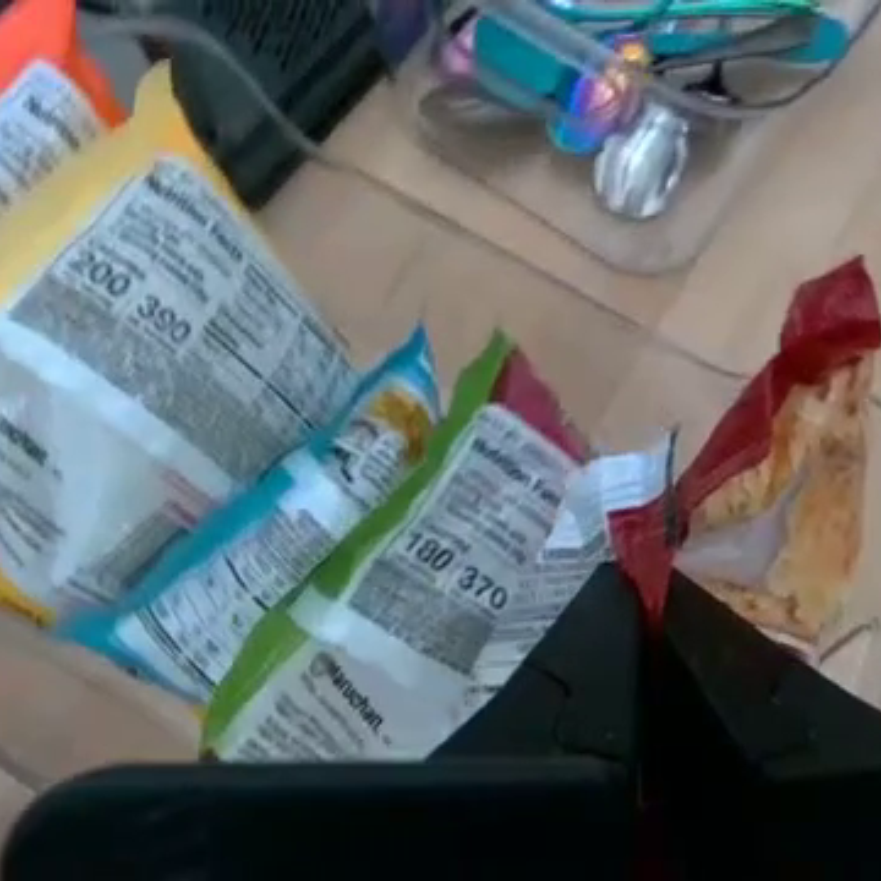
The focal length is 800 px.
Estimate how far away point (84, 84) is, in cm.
17.5
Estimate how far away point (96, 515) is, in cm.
18.2
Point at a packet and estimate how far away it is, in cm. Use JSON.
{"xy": [233, 571], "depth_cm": 19.3}
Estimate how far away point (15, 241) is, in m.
0.162
